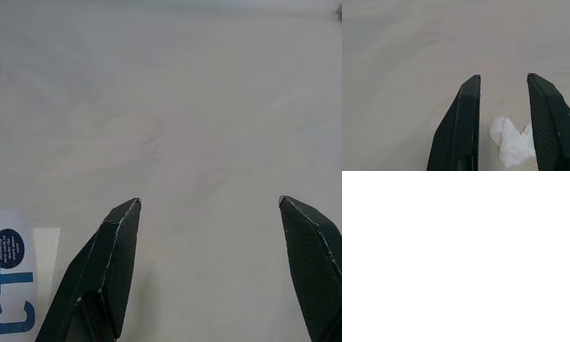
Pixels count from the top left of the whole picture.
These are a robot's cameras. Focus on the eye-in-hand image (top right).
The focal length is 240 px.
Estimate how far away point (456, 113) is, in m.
0.078
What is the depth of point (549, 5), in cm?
45.7
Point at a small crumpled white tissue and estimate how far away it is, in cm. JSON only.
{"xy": [512, 141], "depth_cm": 27.3}
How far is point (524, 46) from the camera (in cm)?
38.7
